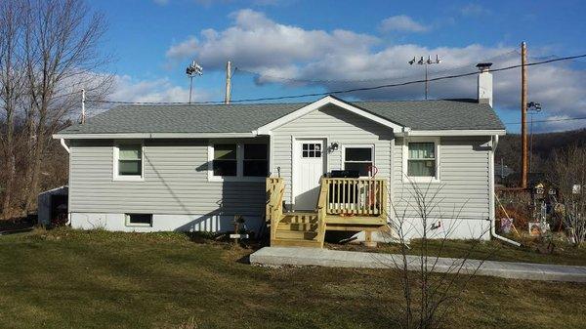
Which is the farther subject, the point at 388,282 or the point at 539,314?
the point at 388,282

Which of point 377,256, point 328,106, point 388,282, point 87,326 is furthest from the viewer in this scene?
point 328,106

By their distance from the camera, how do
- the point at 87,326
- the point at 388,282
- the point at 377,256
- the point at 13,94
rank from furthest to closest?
the point at 13,94 → the point at 377,256 → the point at 388,282 → the point at 87,326

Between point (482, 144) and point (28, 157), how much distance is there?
66.5 ft

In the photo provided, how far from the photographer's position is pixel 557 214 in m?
15.5

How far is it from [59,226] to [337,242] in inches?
332

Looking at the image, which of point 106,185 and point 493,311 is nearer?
point 493,311

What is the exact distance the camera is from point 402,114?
47.6 ft

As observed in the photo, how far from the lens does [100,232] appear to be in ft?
45.5

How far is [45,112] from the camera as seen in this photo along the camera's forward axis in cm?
2448

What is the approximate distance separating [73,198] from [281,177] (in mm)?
6293

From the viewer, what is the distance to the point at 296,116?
42.6 feet

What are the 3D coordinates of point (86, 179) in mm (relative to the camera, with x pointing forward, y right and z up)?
(14633, -5912, -419)

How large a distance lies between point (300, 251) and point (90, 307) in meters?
4.62

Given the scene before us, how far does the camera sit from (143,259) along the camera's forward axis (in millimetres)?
10250

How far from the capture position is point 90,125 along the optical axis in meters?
14.9

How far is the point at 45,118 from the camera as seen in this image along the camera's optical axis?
24672 mm

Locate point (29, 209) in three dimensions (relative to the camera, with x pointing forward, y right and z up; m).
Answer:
(22.34, -11.50, -1.96)

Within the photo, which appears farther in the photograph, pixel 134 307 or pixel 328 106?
pixel 328 106

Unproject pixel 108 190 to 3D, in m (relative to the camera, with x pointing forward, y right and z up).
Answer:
(14.49, -5.22, -0.75)

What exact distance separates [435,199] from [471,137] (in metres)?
1.82

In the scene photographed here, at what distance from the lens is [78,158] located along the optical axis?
14711 millimetres

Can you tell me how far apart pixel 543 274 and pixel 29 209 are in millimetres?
20800
